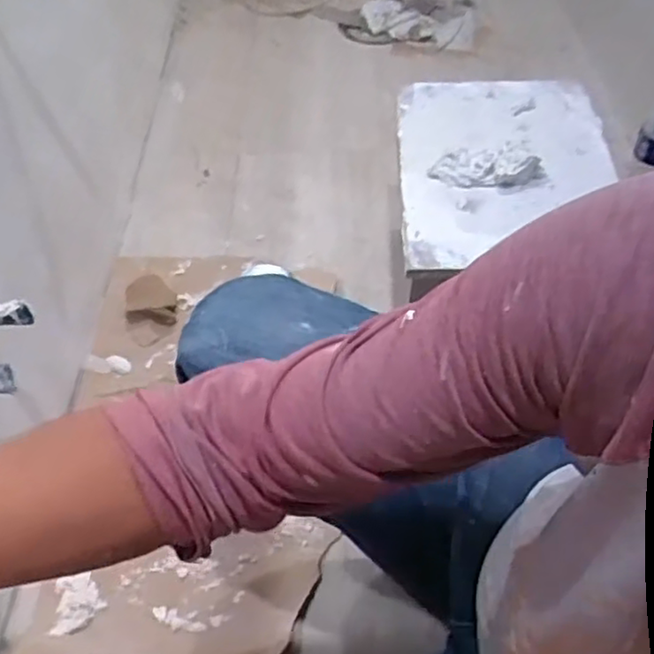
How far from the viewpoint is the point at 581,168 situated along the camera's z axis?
3.001 feet

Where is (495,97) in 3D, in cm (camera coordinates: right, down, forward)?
(25.4, -34.6, 101.5)

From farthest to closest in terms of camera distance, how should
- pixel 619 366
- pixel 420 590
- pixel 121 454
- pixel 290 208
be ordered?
1. pixel 290 208
2. pixel 420 590
3. pixel 121 454
4. pixel 619 366

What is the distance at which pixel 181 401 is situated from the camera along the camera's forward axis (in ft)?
1.181

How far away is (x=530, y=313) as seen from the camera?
0.275 metres

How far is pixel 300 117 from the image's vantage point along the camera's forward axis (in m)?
1.440

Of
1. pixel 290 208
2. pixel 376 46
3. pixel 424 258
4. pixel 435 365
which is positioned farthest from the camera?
pixel 376 46

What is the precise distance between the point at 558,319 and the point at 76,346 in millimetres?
888

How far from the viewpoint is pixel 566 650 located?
1.171ft

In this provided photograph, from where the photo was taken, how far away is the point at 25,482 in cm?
32.4

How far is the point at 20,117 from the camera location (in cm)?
87.4

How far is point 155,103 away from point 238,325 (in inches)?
43.73

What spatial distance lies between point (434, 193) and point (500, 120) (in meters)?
0.195

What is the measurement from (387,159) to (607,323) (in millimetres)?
1144

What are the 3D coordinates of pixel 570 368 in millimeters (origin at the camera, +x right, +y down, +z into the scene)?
(96, 17, 267)

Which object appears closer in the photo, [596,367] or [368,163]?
[596,367]

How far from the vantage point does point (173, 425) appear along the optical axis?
0.348m

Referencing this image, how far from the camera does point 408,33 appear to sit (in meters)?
1.678

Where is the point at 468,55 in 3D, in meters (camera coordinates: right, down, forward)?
(0.338, -0.647, 1.604)

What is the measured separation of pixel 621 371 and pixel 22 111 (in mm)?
856

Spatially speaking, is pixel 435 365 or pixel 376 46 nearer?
pixel 435 365

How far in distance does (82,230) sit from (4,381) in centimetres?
44.9

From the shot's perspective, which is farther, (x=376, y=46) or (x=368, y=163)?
(x=376, y=46)
